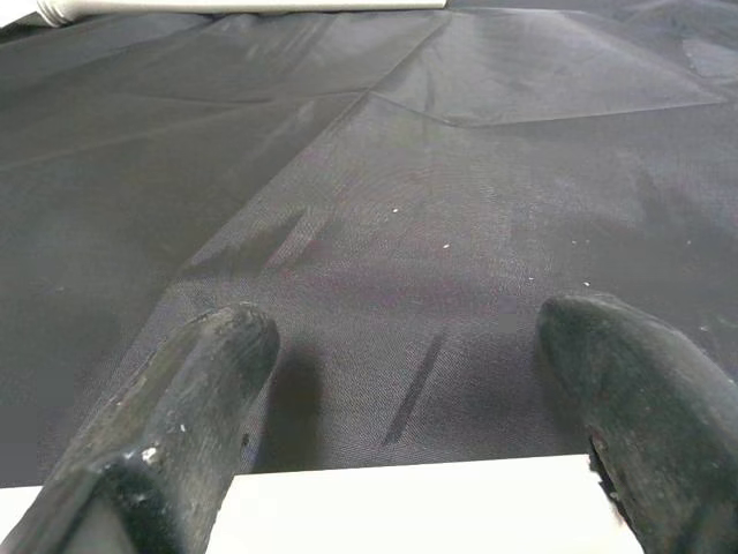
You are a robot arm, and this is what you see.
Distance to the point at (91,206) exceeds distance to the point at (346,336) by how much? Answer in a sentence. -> It's 4.7cm deeper.
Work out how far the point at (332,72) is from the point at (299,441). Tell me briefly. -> Estimated: 20.2cm.
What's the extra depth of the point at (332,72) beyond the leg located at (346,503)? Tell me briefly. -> By about 15.0cm.
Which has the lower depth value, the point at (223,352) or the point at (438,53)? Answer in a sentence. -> The point at (223,352) sits closer.
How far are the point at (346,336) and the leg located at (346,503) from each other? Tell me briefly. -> Roughly 4.6cm in a straight line.
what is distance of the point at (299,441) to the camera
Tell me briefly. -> Roughly 11.5cm from the viewpoint.
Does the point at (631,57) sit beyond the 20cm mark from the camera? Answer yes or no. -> Yes.
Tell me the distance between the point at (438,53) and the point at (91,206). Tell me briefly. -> Approximately 19.2cm.
